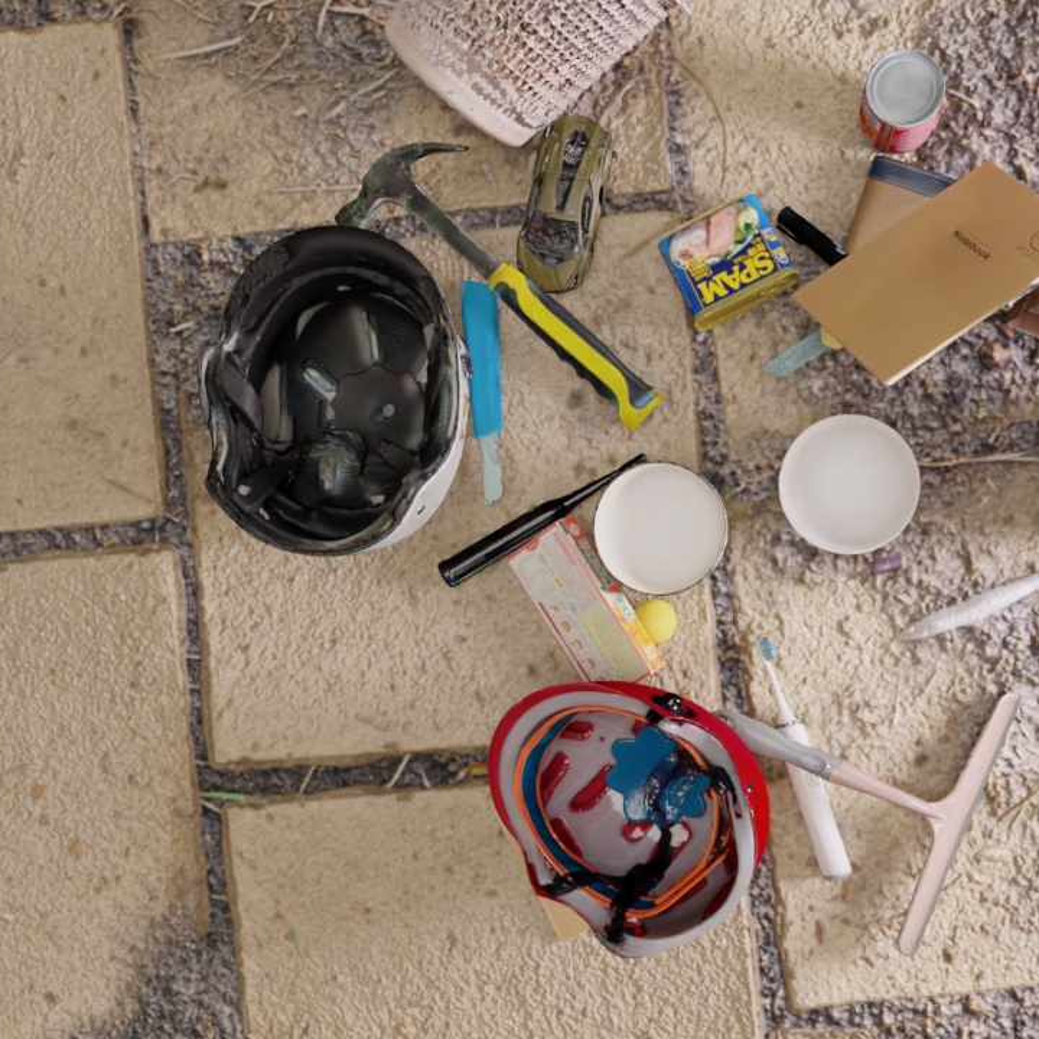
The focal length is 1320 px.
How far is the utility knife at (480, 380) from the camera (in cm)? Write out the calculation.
Edge pixels: (477, 281), (497, 500)
True size across the view ≈ 19.9 cm
Apparent size = √((497 - 477)² + (500 - 281)²) = 220 px
Distance from the camera = focal length × true size / apparent size = 1320 × 19.9 / 220 = 119.4 cm
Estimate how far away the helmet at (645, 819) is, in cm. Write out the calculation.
Edge pixels: (491, 800), (768, 800)
True size across the view ≈ 23.3 cm
Apparent size = 768 - 491 = 277 px
Distance from the camera = focal length × true size / apparent size = 1320 × 23.3 / 277 = 111.0 cm
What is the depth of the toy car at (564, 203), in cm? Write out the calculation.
Edge pixels: (585, 116), (545, 291)
True size across the view ≈ 16.1 cm
Apparent size = √((585 - 545)² + (291 - 116)²) = 180 px
Distance from the camera = focal length × true size / apparent size = 1320 × 16.1 / 180 = 118.1 cm
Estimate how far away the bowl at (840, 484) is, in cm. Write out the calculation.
Edge pixels: (777, 484), (920, 484)
True size across the view ≈ 12.4 cm
Apparent size = 920 - 777 = 143 px
Distance from the camera = focal length × true size / apparent size = 1320 × 12.4 / 143 = 114.5 cm
